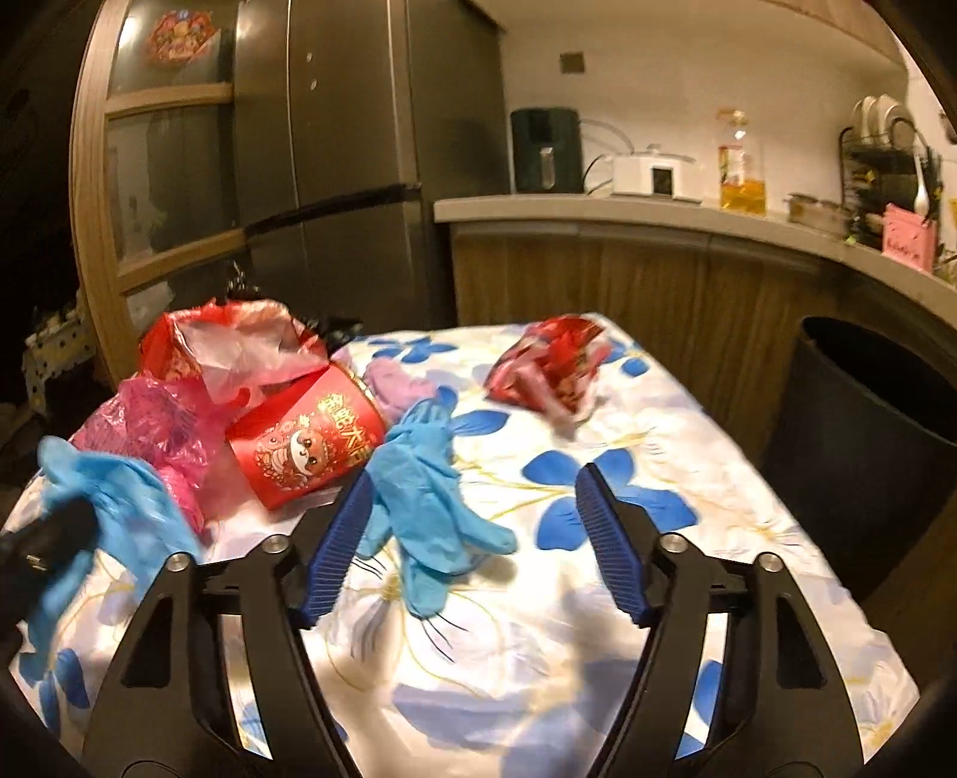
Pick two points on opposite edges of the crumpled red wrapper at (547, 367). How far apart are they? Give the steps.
Real size ≈ 8.1 cm
Edges: (524, 408), (577, 315)
Size in pixels = sqrt((577 - 524)^2 + (408 - 315)^2) = 107 px
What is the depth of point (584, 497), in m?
0.108
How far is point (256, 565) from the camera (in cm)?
6.3
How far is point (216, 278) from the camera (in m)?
1.031
